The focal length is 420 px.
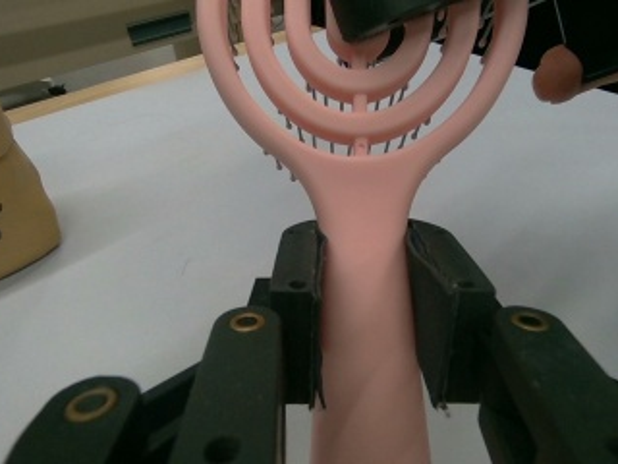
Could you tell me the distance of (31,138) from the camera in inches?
13.25

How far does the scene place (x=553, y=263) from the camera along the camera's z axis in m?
0.205

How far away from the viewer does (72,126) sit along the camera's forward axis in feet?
1.144

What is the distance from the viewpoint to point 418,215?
240 millimetres

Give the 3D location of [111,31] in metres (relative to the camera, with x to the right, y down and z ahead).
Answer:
(-0.614, -0.621, 1.309)

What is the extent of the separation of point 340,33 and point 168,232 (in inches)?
7.22

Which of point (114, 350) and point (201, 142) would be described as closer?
point (114, 350)

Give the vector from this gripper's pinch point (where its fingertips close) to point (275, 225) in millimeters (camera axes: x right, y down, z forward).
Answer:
(-31, -11, 127)

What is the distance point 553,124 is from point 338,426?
1.013ft

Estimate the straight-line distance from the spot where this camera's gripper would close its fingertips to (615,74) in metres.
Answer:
0.100

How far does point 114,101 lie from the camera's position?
1.253 ft

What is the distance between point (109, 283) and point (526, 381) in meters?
0.205

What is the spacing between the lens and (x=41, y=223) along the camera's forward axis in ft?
0.727

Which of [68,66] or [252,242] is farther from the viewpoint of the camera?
[68,66]

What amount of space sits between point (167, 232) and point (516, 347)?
0.698 feet

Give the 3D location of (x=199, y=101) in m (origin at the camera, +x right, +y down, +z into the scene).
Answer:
(-0.096, -0.114, 0.370)

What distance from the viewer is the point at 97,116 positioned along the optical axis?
0.359 m

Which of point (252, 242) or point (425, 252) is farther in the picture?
point (252, 242)

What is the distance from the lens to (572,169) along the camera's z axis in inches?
10.38

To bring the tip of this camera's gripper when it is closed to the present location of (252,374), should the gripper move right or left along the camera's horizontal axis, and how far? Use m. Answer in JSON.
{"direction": "left", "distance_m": 0.020}

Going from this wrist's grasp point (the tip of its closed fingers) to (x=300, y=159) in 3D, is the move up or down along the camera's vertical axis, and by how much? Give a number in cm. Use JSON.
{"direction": "up", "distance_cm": 2.2}

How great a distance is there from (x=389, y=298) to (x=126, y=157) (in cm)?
27.5

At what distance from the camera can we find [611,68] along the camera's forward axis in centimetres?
12.4

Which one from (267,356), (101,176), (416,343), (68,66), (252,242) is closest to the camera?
(267,356)

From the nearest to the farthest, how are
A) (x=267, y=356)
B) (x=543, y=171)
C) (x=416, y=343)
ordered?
(x=267, y=356) < (x=416, y=343) < (x=543, y=171)

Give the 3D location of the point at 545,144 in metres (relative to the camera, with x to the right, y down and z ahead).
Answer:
(0.165, -0.061, 0.288)

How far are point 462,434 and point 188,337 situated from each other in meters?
0.118
